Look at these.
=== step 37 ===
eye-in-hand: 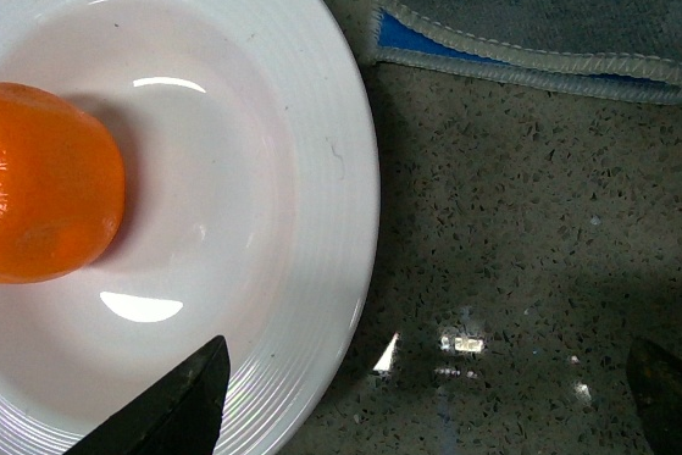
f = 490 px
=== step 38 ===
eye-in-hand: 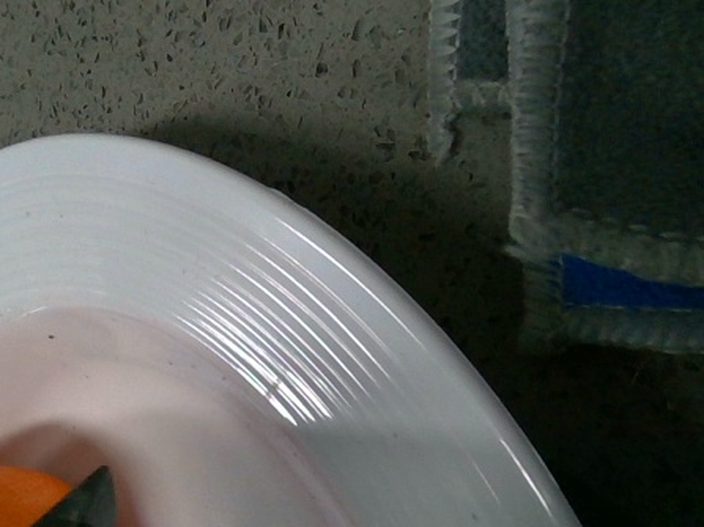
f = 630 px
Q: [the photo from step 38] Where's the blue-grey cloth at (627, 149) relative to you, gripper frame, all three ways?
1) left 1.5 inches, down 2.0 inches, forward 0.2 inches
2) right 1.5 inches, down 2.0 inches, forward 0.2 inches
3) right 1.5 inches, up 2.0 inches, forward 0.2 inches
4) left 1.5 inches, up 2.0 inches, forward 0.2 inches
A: 3) right 1.5 inches, up 2.0 inches, forward 0.2 inches
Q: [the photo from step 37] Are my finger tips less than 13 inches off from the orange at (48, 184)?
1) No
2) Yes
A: 2) Yes
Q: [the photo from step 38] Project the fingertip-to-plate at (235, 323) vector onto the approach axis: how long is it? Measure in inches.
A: 0.4 inches
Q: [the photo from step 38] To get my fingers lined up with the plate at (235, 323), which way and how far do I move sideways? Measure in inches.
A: left 0.5 inches
